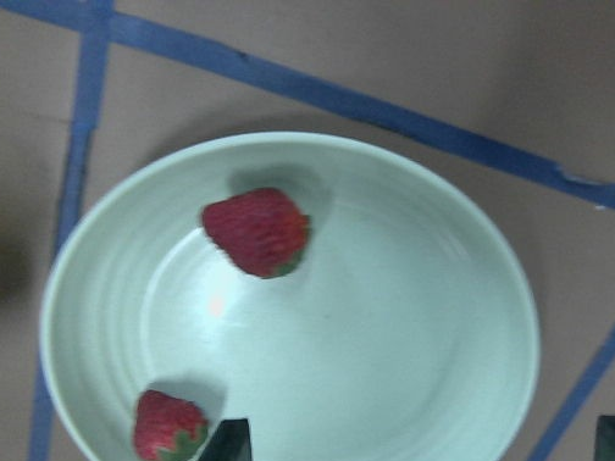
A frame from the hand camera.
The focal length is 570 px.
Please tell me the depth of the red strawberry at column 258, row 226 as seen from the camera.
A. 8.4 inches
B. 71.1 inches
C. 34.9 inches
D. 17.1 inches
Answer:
A
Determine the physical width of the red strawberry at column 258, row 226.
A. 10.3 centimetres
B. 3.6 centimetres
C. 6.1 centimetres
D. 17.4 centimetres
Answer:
B
